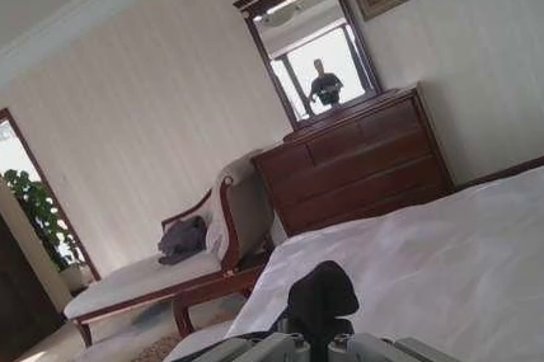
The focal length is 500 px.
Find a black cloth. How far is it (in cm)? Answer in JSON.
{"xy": [182, 241], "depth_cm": 363.8}
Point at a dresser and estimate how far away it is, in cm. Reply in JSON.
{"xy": [367, 161], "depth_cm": 315.2}
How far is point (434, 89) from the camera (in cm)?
336.2
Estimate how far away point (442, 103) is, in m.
3.377
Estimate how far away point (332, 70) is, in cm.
346.5
